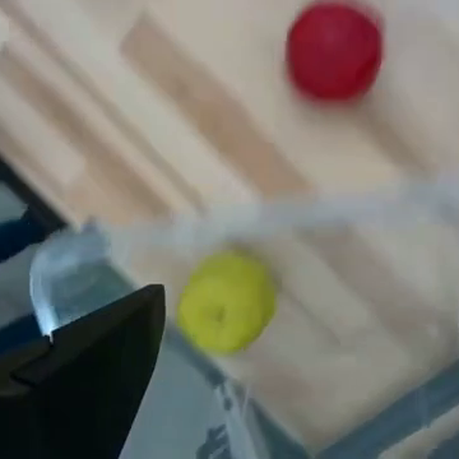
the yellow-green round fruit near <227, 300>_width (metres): 0.076
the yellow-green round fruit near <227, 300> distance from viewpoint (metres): 0.282
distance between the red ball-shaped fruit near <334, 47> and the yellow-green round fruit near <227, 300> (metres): 0.173
